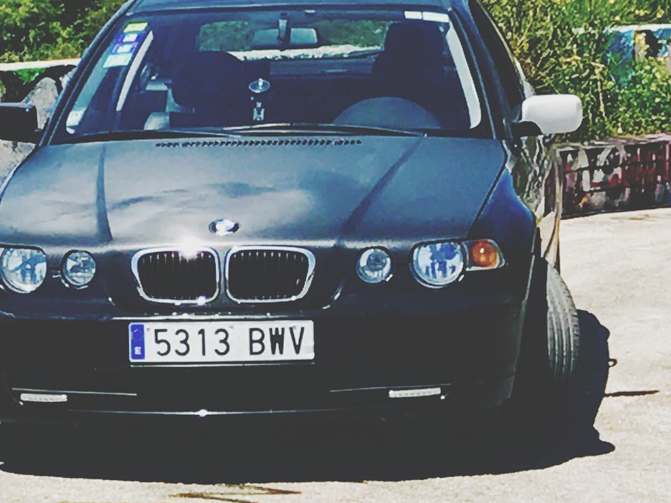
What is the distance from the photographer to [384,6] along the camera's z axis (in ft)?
23.4

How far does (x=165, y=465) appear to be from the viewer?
6.12 m

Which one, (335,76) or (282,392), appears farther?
(335,76)

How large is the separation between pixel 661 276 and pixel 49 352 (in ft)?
18.8

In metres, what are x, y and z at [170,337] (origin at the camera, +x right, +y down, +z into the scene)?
(-0.47, 0.25, 5.59)

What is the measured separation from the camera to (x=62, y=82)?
1285 cm

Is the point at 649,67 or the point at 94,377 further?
the point at 649,67

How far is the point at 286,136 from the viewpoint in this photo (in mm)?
6527

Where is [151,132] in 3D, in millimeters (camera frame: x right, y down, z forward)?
(-628, -408, 6687)

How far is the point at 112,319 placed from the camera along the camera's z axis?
18.4 feet

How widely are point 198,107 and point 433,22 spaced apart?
94 centimetres

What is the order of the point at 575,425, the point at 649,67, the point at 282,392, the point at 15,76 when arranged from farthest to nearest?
the point at 649,67 → the point at 15,76 → the point at 575,425 → the point at 282,392

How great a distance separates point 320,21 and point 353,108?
0.49 meters

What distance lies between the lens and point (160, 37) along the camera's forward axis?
7.25 metres

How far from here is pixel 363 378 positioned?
5.64m

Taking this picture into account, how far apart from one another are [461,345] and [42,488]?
4.38 ft

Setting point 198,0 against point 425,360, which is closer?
point 425,360

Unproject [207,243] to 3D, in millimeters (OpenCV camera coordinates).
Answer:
(-367, -22, 5620)

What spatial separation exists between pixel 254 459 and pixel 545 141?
2.25 metres

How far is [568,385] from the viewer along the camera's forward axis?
20.6 feet

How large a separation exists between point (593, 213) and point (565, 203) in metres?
0.35

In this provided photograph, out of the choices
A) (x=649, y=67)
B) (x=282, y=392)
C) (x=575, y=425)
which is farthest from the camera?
(x=649, y=67)

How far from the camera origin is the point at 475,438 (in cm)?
635
